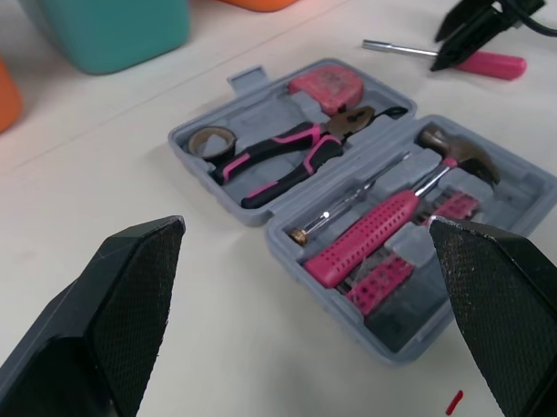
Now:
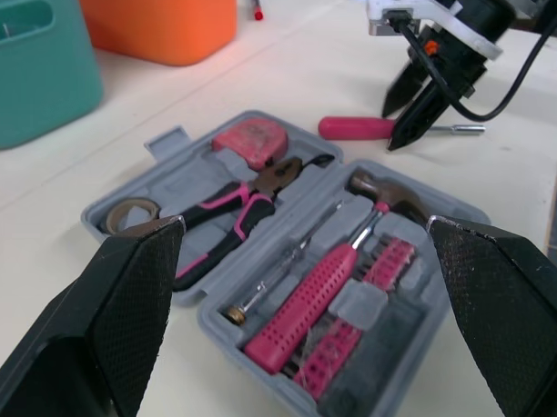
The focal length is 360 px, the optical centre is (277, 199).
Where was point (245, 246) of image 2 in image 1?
[312, 179]
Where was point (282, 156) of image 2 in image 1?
[356, 104]
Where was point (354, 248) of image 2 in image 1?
[416, 195]
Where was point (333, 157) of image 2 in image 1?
[406, 110]
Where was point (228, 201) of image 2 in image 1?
[301, 138]
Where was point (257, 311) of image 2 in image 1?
[317, 236]
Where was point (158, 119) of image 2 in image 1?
[239, 60]
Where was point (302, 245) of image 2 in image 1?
[366, 187]
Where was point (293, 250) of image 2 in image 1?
[357, 189]
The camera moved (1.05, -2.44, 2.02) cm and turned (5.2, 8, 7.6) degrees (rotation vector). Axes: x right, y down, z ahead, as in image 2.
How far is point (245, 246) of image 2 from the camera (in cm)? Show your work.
Match in image 1: (312, 179)
Lens distortion: small
Corrected for the turn = (312, 179) rotated by (-5.2, -8, -7.6) degrees = (261, 211)
Parallax in y = 211 - 246 = -35 px
Pixels from centre = 211 - 199 = 12 px
Depth = (focal length * move down - pixels from centre * move ahead) / parallax = (360 * (-2.44) - 12 * 2.02) / (-35) = (-878.4 - 24.24) / (-35) = -902.64 / (-35) = 25.8 cm
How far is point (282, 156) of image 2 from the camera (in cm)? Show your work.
Match in image 1: (356, 104)
Lens distortion: small
Corrected for the turn = (356, 104) rotated by (-5.2, -8, -7.6) degrees = (293, 134)
Parallax in y = 134 - 156 = -22 px
Pixels from centre = 134 - 199 = -65 px
Depth = (focal length * move down - pixels from centre * move ahead) / parallax = (360 * (-2.44) - (-65) * 2.02) / (-22) = (-878.4 - (-131.3)) / (-22) = -747.1 / (-22) = 34.0 cm
